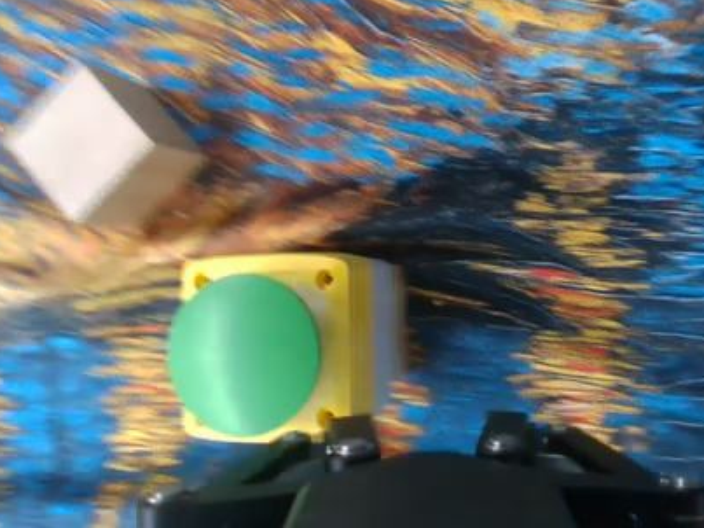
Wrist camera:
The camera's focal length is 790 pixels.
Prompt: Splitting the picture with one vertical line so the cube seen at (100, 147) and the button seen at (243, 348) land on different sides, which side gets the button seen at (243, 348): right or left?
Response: right

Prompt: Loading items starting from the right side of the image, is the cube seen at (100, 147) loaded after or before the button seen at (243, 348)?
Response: after

